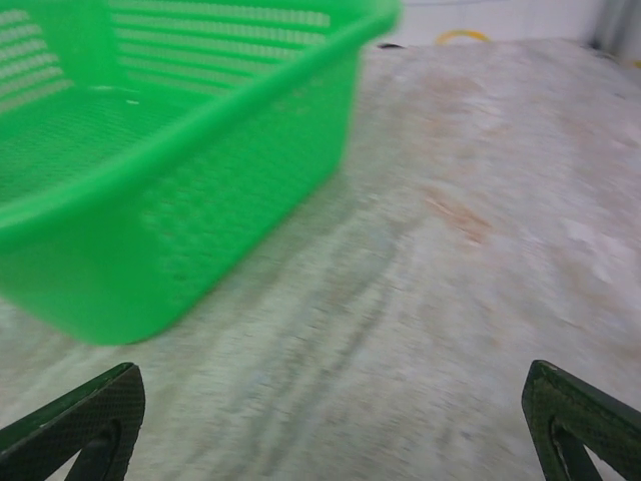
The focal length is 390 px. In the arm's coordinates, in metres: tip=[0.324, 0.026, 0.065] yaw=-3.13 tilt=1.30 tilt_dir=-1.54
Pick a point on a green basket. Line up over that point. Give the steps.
Green basket: pixel (103, 234)
Spot straight below the gripper: (345, 466)
Offset right in the picture ≈ -0.067 m
Offset up in the picture ≈ 0.040 m
Picture right, in the arm's axes = (cos(yaw), sin(yaw)) = (cos(-3.13), sin(-3.13)) = (-1.000, -0.012)
Picture up, in the arm's axes = (-sin(yaw), cos(yaw)) = (0.012, -1.000)
Move = offset right × picture right + offset up × picture up = -0.067 × (-1.000, -0.012) + 0.040 × (0.012, -1.000) = (0.067, -0.039) m
Target = tip + move = (0.324, 0.026) + (0.067, -0.039) = (0.391, -0.013) m
Distance to move = √(0.067² + (-0.039)²) = 0.078 m
Lined up to begin with (within 0.02 m)? 0.078 ≥ 0.02, so no
